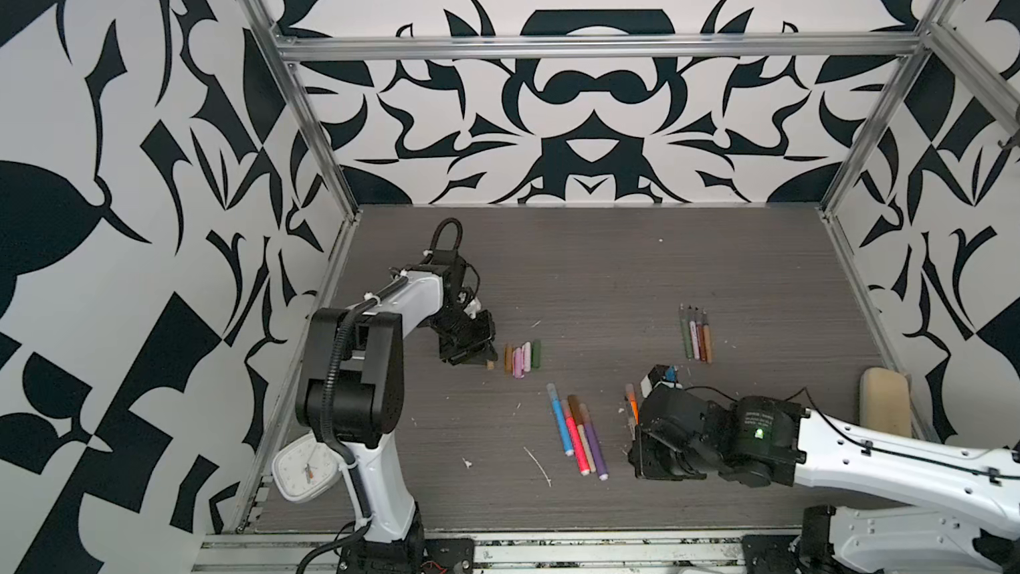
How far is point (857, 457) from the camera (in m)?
0.47
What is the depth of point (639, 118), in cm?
109.5
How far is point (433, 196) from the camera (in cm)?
125.8
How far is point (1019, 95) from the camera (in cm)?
75.5
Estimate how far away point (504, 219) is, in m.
1.25
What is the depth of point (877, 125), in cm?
107.4
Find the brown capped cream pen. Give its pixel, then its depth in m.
(574, 403), 0.908 m
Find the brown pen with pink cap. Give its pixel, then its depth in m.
(701, 325), 1.015 m
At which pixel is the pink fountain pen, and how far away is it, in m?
(692, 326), 1.010 m
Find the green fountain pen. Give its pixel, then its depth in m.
(684, 324), 1.018 m
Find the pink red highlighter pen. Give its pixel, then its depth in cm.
(581, 457), 84.7 cm
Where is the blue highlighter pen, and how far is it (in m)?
(551, 387), 0.931 m
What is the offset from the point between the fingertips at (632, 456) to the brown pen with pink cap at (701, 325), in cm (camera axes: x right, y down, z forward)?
17.2, -15.5, 27.5
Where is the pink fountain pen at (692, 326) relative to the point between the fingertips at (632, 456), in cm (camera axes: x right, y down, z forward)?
15.3, -15.4, 27.0
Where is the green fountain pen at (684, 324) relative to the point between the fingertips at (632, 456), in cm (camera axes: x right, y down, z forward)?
13.9, -15.7, 27.8
